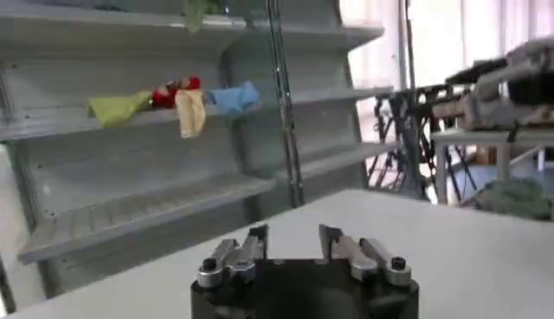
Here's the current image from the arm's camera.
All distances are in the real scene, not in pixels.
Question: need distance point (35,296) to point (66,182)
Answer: ~451 millimeters

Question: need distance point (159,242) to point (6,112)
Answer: ~781 millimeters

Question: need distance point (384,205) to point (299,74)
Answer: ~1343 millimeters

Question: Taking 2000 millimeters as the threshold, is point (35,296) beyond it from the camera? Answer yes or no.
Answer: No

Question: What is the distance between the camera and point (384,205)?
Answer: ~635 millimeters

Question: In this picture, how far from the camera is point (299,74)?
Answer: ~1807 millimeters

